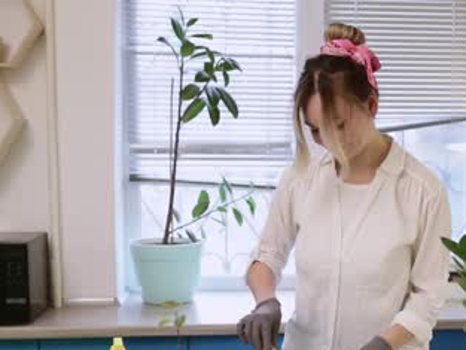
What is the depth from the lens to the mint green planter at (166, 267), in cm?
306.1
